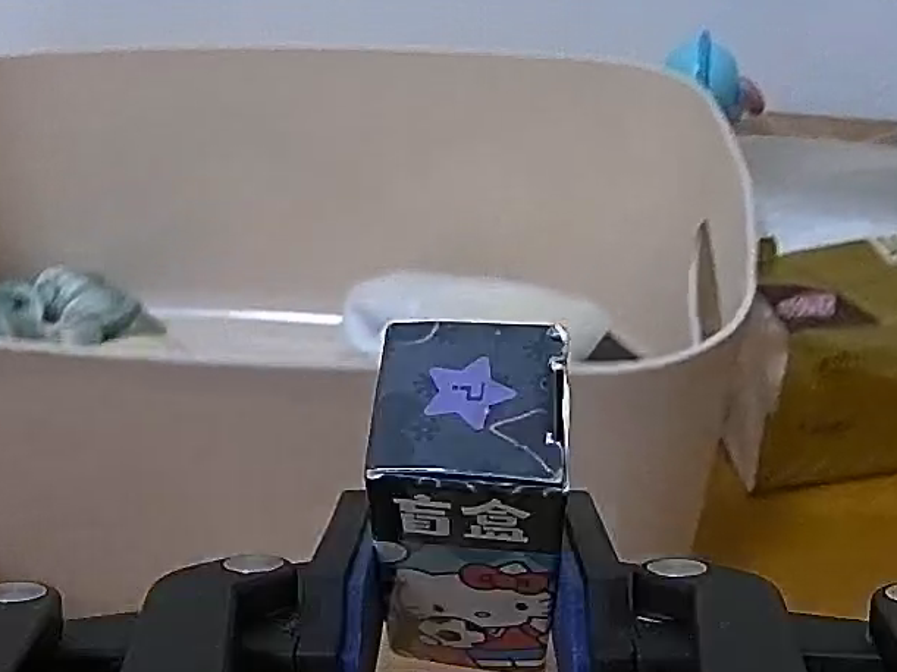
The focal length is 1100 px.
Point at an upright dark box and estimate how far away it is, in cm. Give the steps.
Pixel: (471, 486)
Edges: (364, 486), (564, 500)
Size in the image = sqrt((564 - 364)**2 + (500 - 486)**2) = 200 px
True size ~ 2.1 cm
Depth = focal length * true size / size in the image = 1100 * 2.1 / 200 = 11.6 cm
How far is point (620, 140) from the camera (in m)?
0.387
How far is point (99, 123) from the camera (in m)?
0.415
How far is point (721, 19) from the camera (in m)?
0.649
